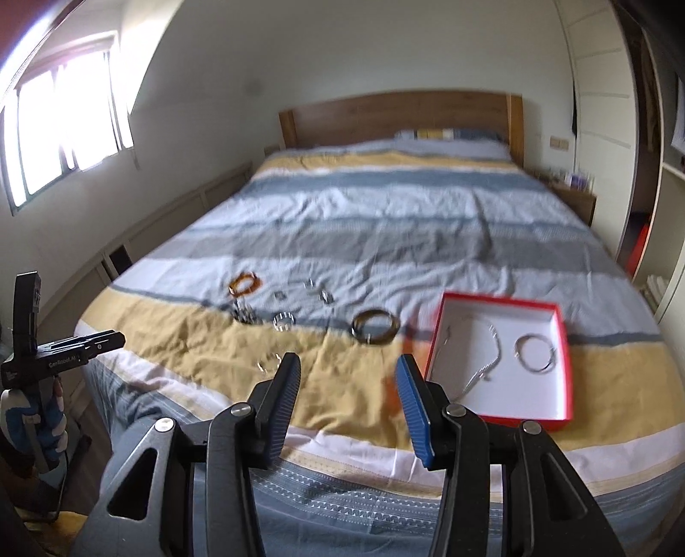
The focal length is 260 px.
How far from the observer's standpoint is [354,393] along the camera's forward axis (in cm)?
33.4

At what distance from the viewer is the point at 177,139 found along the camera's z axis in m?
1.36

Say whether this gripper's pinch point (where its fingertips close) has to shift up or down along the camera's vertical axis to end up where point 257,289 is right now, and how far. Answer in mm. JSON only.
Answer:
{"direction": "up", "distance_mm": 41}

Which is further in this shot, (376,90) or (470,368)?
(376,90)

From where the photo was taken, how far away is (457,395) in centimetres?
31.0

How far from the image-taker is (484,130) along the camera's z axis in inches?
53.89

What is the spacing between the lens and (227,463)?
0.167 ft

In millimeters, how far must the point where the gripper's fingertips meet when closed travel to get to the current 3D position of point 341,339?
295

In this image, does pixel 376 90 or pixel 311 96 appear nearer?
pixel 376 90

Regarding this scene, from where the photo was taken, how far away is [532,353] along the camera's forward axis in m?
0.32

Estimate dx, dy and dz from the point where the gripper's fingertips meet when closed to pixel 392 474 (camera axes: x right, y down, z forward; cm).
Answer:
(4.6, 15.8, 10.2)

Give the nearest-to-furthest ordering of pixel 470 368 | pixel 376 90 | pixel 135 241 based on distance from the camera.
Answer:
pixel 470 368 < pixel 135 241 < pixel 376 90

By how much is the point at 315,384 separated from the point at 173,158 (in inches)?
74.77

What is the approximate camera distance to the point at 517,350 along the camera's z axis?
0.33 metres

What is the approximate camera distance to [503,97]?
1.19 meters

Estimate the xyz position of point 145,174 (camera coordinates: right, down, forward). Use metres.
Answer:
(-1.322, -0.766, 1.207)

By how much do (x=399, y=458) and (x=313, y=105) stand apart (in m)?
2.18

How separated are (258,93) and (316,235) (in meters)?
1.93

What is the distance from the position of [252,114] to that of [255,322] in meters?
2.20

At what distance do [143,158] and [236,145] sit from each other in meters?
0.95

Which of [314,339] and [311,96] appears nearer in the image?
[314,339]

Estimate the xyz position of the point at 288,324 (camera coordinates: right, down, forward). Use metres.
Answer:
(-0.108, 0.058, 0.465)

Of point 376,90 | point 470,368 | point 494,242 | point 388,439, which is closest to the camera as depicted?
point 388,439

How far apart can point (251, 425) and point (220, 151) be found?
2334 millimetres

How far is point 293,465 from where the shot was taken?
25.6cm

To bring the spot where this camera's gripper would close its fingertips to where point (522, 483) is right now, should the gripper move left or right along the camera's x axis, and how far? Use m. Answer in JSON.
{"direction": "right", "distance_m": 0.046}

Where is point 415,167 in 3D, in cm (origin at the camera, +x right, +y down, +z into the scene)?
(35.4, -66.1, 125.9)
